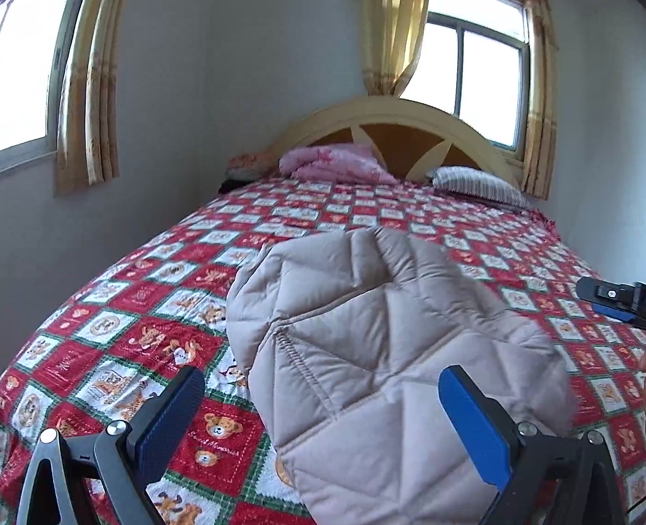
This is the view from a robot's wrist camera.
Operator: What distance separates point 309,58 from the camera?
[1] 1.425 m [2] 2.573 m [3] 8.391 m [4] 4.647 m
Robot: [1]
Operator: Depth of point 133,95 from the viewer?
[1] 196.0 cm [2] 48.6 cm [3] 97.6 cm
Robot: [3]
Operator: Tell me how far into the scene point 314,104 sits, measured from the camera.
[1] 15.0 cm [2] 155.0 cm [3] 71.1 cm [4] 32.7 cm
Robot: [2]
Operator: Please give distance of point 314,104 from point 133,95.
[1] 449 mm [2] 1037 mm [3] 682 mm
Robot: [2]
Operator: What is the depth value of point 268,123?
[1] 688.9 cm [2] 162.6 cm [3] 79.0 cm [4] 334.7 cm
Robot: [2]
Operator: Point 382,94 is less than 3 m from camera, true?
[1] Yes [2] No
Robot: [1]
